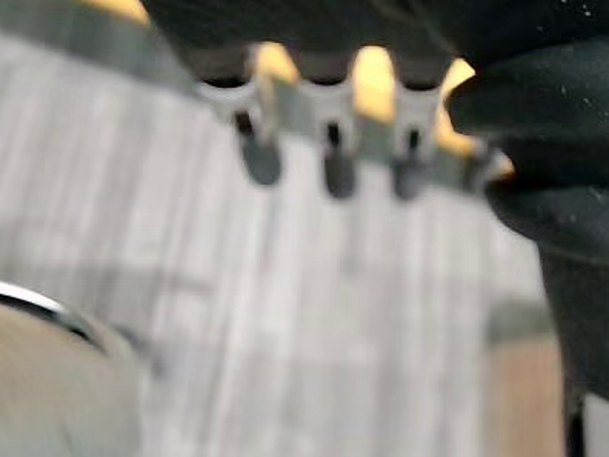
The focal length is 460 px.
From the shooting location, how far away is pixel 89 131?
56.9cm

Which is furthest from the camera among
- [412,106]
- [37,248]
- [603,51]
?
[37,248]

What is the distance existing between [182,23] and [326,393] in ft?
1.673

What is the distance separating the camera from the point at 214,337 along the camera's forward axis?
1.743 ft

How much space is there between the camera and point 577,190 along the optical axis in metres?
0.056

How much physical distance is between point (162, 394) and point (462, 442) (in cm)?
39.5

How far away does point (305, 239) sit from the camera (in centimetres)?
61.6

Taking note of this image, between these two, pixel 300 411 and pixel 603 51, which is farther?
pixel 300 411

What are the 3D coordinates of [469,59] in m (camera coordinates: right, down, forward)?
(0.024, -0.024, 0.068)

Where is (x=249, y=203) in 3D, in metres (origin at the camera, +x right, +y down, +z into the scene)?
(-0.068, -0.029, 0.607)

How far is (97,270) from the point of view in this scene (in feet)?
1.699

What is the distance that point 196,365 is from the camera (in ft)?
1.687

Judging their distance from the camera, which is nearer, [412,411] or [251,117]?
[251,117]

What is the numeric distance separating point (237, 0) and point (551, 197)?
7.0 centimetres

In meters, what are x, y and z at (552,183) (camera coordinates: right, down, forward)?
(0.034, -0.006, 0.061)

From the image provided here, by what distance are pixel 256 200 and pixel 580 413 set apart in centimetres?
55.5

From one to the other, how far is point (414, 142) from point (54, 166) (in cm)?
48.7

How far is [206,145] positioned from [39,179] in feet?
0.604

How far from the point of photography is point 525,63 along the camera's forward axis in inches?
2.20

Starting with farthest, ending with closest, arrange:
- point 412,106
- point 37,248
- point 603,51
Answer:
point 37,248, point 412,106, point 603,51

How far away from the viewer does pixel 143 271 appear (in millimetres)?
534

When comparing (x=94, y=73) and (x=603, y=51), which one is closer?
(x=603, y=51)

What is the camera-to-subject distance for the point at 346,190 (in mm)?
206
